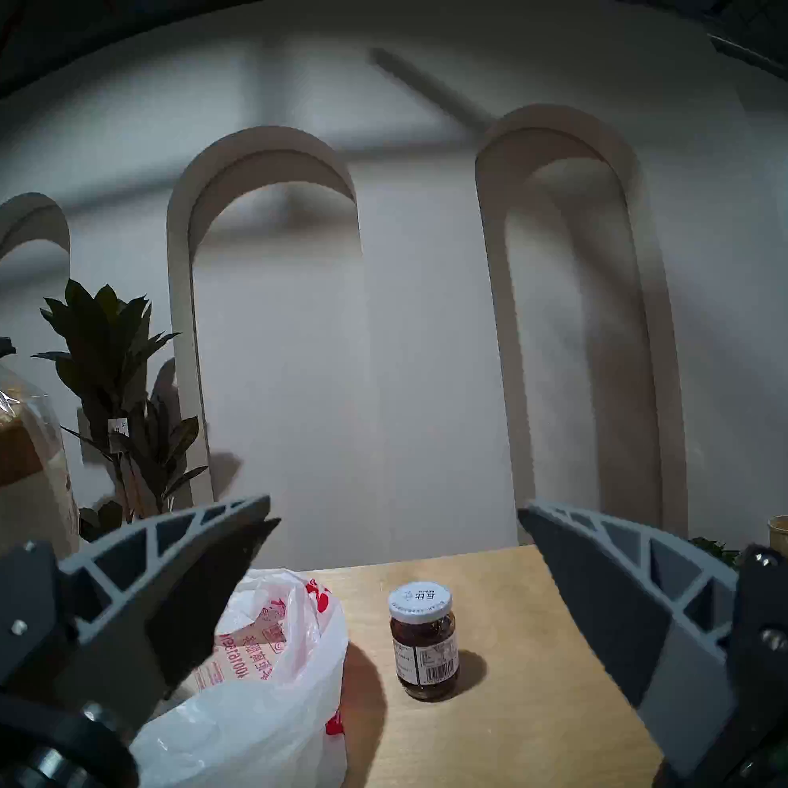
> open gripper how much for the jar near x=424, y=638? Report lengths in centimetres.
~5.4 cm
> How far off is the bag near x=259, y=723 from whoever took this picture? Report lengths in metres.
~0.211 m
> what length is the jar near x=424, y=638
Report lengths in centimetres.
~10.5 cm
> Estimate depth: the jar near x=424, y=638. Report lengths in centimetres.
~30.6 cm
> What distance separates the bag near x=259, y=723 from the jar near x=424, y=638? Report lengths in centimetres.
~14.6 cm
